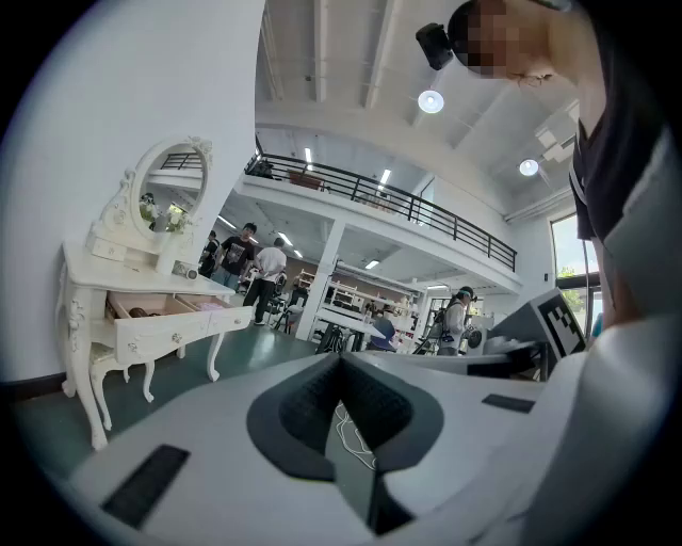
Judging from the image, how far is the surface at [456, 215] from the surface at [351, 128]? 3.62 m
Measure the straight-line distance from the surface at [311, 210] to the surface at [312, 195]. 0.32 m
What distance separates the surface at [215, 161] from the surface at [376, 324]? 2.92 m
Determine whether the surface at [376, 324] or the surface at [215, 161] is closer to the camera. the surface at [215, 161]
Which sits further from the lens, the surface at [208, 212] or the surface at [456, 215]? the surface at [456, 215]
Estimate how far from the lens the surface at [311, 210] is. 3.07 m
